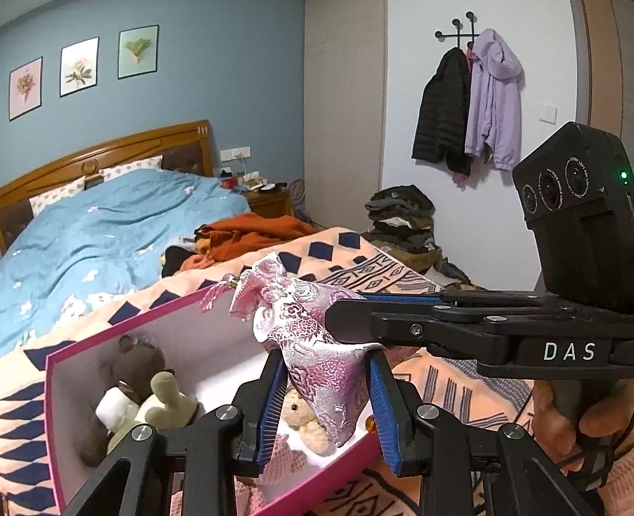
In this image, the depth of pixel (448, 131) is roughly 121.4 cm.
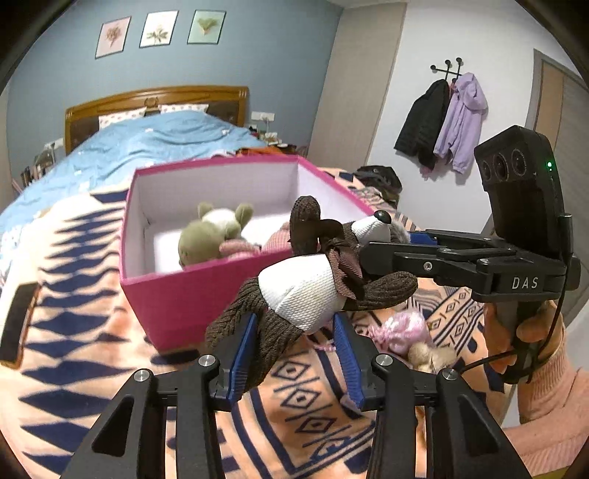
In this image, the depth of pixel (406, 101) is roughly 129.0 cm.
